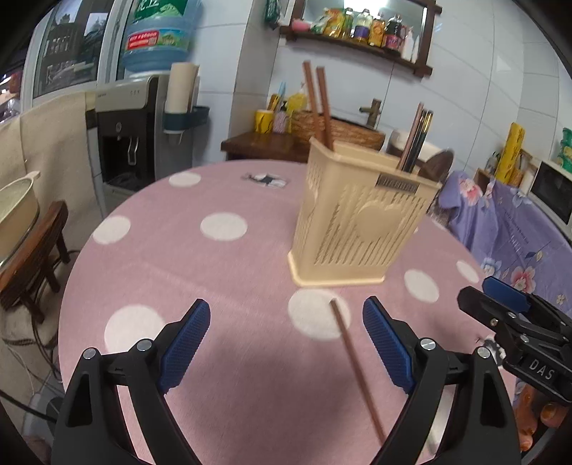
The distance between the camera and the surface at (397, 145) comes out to 24.8 inches.
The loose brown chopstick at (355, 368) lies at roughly 7.1 inches from the camera.
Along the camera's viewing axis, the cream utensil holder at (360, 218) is 8.0 inches out.
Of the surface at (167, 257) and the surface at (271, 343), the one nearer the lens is the surface at (271, 343).
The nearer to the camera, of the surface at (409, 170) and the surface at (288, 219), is the surface at (409, 170).
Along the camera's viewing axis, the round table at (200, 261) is 10.2 inches out.
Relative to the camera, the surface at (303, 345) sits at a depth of 7.7 inches.
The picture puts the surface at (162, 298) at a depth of 8.0 inches.
